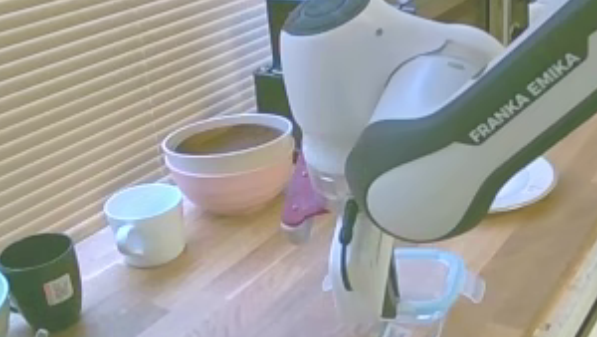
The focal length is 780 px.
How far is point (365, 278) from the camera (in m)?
0.634
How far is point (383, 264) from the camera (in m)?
0.697
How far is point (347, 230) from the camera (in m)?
0.629
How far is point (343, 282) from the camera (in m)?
0.626
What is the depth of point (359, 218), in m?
0.660
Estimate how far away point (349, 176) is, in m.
0.533
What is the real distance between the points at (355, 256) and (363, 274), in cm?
1.6
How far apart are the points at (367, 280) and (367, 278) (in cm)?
0.2
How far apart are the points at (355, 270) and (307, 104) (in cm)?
14.0
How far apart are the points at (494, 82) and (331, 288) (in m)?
0.259
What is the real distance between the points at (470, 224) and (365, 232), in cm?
14.4
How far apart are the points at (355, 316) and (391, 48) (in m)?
0.229
